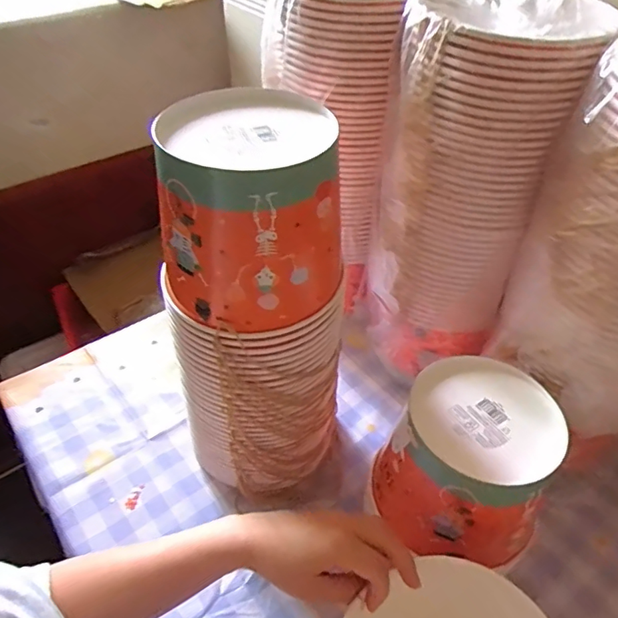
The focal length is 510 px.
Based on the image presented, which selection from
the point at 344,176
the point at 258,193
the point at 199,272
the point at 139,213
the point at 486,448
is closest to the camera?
the point at 258,193

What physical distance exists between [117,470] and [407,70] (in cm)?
51.3

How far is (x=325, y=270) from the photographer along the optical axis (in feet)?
1.337

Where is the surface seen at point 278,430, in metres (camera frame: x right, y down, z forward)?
(-0.029, 0.117, 0.497)

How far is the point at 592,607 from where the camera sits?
50.3 cm

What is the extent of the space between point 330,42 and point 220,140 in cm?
18.7

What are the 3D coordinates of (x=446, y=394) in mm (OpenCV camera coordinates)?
(124, 77, 462)

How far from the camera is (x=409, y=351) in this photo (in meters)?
0.619

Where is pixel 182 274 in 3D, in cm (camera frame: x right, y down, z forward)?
(-9.6, -2.6, 39.1)

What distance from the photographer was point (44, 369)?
2.222 feet

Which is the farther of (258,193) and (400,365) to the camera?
(400,365)

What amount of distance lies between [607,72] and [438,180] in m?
0.155

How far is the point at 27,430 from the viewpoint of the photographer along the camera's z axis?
0.617 meters

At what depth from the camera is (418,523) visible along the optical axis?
45.1 cm

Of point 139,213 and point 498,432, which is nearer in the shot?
point 498,432

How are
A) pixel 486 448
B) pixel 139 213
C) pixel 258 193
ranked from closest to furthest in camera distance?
pixel 258 193, pixel 486 448, pixel 139 213

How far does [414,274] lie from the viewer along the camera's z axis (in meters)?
0.537

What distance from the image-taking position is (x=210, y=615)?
0.484 metres

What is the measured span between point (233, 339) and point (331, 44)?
0.974 ft

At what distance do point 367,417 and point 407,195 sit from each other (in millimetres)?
293

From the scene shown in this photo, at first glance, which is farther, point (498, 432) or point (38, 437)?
point (38, 437)

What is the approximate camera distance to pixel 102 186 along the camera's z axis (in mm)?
1054

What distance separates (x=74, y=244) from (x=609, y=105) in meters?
1.121
